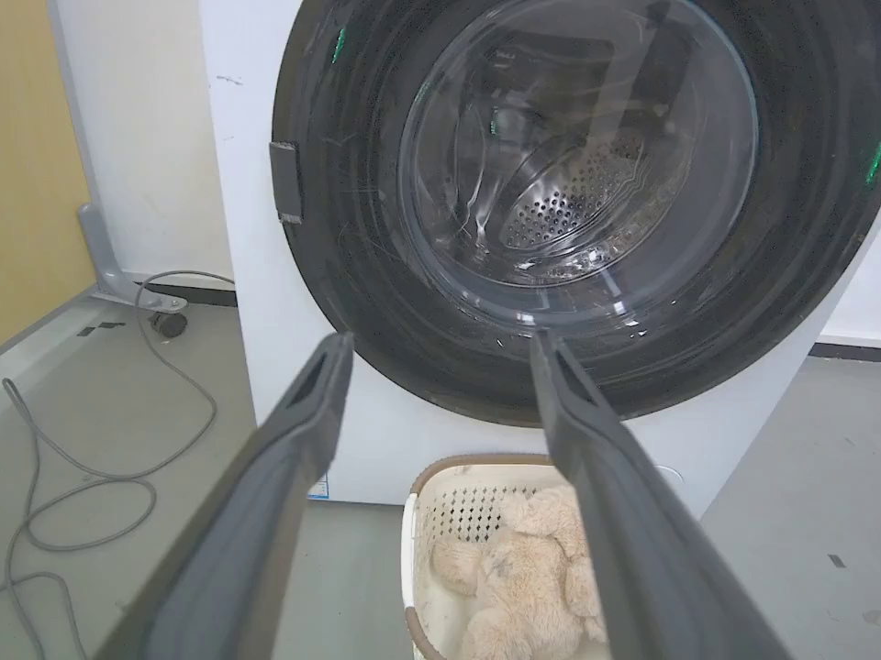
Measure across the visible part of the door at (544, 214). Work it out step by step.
True span ≈ 48.7 cm
Edges: (279, 214), (875, 214)
Span in the image = 875 − 279 = 596 px
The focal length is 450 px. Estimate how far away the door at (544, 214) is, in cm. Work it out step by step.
Distance = focal length × true span / span in the image = 450 × 48.7 / 596 = 36.8 cm
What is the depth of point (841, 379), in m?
1.050
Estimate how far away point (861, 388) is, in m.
1.024
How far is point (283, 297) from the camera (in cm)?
44.8
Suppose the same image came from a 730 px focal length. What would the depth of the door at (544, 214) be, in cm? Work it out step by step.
Distance = focal length × true span / span in the image = 730 × 48.7 / 596 = 59.6 cm
